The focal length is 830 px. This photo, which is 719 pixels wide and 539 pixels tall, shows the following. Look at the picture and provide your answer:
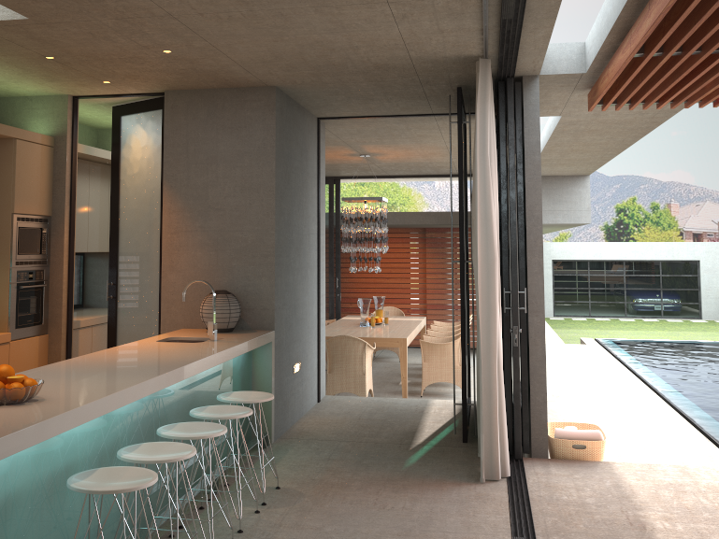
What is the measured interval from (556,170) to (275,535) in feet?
37.3

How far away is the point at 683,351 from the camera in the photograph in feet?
51.9

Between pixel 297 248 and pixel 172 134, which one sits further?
pixel 297 248

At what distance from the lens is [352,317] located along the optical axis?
13463 millimetres

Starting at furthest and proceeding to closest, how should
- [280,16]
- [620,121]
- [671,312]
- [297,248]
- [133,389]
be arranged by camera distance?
[671,312] > [620,121] > [297,248] > [280,16] > [133,389]

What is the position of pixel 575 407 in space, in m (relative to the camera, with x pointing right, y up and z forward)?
(2.56, -1.62, 10.27)

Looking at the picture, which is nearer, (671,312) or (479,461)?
(479,461)

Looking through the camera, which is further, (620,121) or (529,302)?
(620,121)

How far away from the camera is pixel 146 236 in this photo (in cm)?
742

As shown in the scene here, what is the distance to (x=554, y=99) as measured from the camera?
7640 mm

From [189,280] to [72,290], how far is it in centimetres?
117

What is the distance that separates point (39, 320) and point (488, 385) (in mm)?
3842

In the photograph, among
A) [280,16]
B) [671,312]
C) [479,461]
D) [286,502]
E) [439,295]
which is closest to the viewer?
[280,16]

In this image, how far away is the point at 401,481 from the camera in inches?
230

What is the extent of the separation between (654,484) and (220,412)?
9.97 ft

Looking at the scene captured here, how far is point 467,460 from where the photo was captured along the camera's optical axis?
642cm

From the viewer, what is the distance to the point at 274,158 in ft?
22.5

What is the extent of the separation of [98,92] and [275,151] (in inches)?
67.4

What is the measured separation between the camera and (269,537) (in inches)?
185

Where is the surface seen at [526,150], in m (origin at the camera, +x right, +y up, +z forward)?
(1.32, 0.94, 6.55)

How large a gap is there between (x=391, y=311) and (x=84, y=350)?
286 inches

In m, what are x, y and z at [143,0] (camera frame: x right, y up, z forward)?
(-1.19, 1.48, 4.38)

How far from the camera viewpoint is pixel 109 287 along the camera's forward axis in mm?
7757
